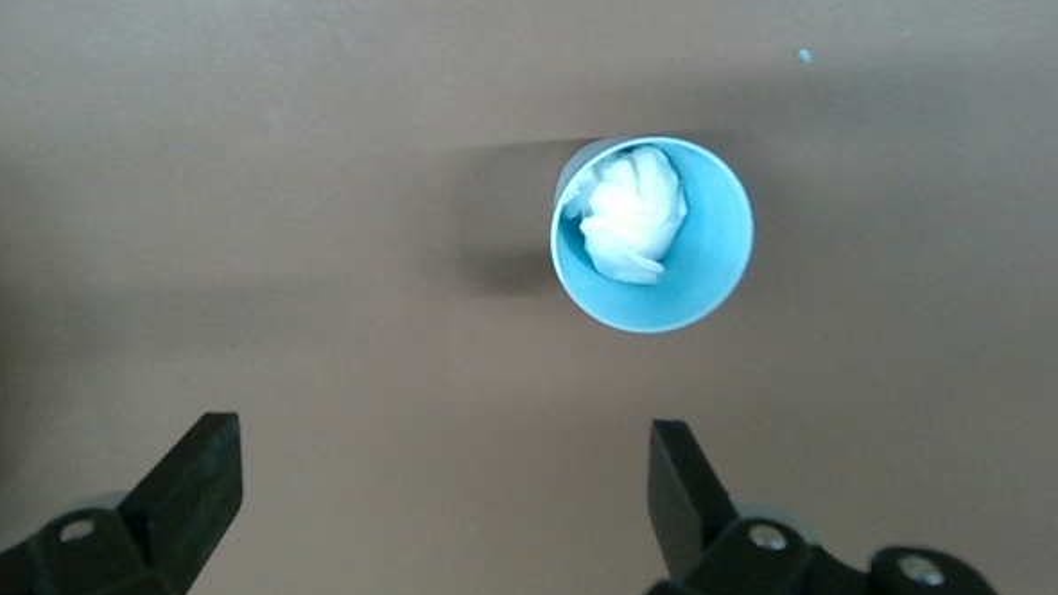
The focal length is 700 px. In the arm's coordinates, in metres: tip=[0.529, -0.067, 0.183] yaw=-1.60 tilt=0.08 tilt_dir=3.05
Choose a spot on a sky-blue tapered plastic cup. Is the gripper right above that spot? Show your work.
Sky-blue tapered plastic cup: at (709, 257)
Where the gripper would land: (471, 252)
Gap right in the image ~ 0.103 m
Gap up in the image ~ 0.011 m
Image right, in the arm's axes = (cos(yaw), sin(yaw)) = (cos(-1.60), sin(-1.60)) = (-0.029, -1.000)
Image up, in the arm's axes = (-sin(yaw), cos(yaw)) = (1.000, -0.029)
Move = gap right * image right + gap up * image up = 0.103 * (-0.029, -1.000) + 0.011 * (1.000, -0.029) = (0.008, -0.103) m
New position = tip + move = (0.529, -0.067) + (0.008, -0.103) = (0.537, -0.170) m
Length of the move = sqrt(0.008**2 + (-0.103)**2) = 0.103 m
Lined up (within 0.02 m)? 0.103 >= 0.02, so no
